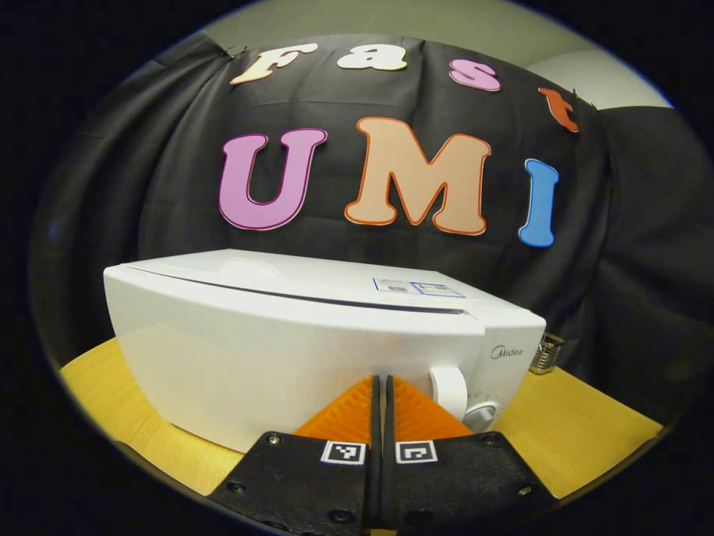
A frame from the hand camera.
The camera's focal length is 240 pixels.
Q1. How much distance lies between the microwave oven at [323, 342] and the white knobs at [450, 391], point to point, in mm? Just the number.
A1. 83

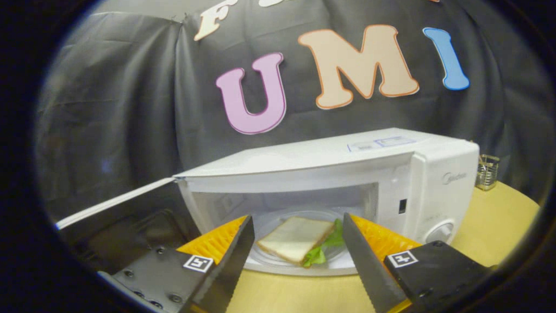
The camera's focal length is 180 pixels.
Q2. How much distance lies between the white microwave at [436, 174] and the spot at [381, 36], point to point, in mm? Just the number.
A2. 581

